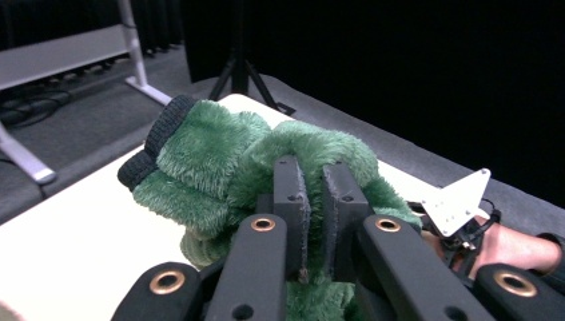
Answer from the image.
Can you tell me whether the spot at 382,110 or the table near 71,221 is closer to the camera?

The table near 71,221.

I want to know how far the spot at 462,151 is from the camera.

115.6 cm from the camera.

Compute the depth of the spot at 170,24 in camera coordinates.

222.1 cm or so.

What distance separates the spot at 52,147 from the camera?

Maybe 141.9 cm.

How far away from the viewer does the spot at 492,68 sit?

I'd say 95.2 cm.

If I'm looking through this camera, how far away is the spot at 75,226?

It's about 40.8 cm away.

